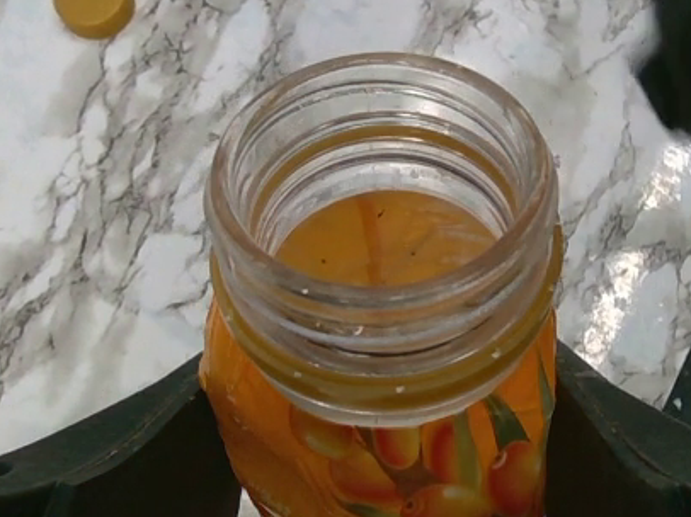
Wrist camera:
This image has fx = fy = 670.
From where this photo was taken, how far away is the surface at (596, 220)? Roughly is fine. Reply in plain English.
0.34 m.
Along the viewing direction, how far away is the surface at (203, 376)? Roughly is fine. Reply in plain English.
Looks like 0.11 m.
How far away from the viewer does the surface at (480, 272) sit? Roughly is fine. Reply in plain English.
Looks like 0.07 m.
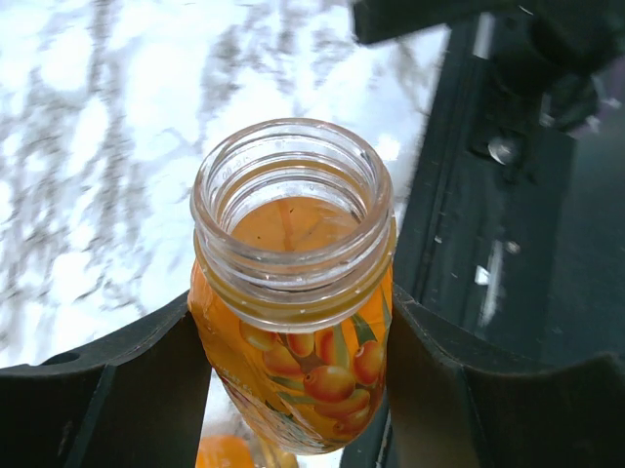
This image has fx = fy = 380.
From where this photo was taken, how far away is the surface at (245, 336)? Roughly is fine. Reply in plain English.
0.09 m.
Along the viewing direction, how far away is the surface at (133, 392)? Roughly is fine. Reply in plain English.
Looks like 0.08 m.
How far away from the viewer does the surface at (116, 417) sit? Roughly is fine. Reply in plain English.
Looks like 0.07 m.
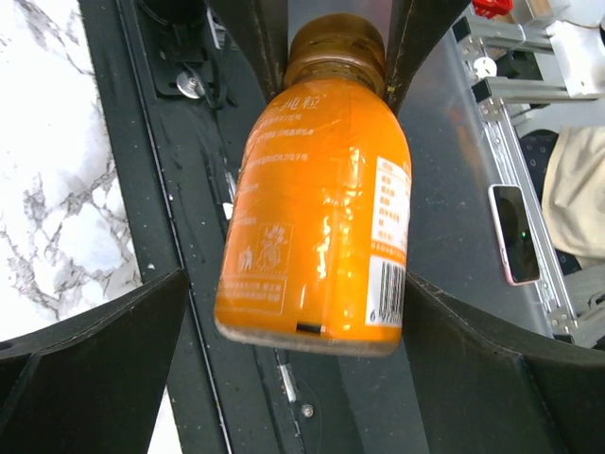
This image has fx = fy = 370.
From where this photo was taken, how far away is the surface at (327, 427)? Roughly is fine. Reply in plain English.
0.36 m.
Along the viewing direction, how far away is the surface at (329, 33)? Roughly is fine. Reply in plain English.
Looks like 0.13 m.
How far away from the viewer does the surface at (518, 302) sit? Roughly is fine. Reply in plain English.
Looks like 0.55 m.
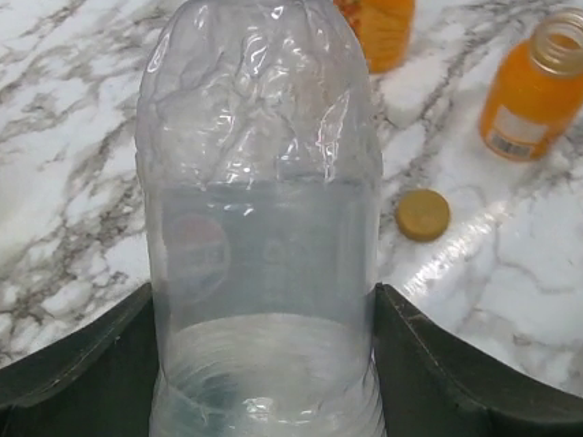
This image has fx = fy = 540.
From where this photo was taken, how far away is the surface at (220, 372)? Roughly is fine. Reply in plain English.
0.10 m.
Along the viewing direction, how far away is the surface at (546, 353)? Roughly is fine. Reply in plain English.
Looks like 0.37 m.
How far away from the viewer does the surface at (348, 90) sit? Roughly is fine. Reply in plain English.
Looks like 0.11 m.
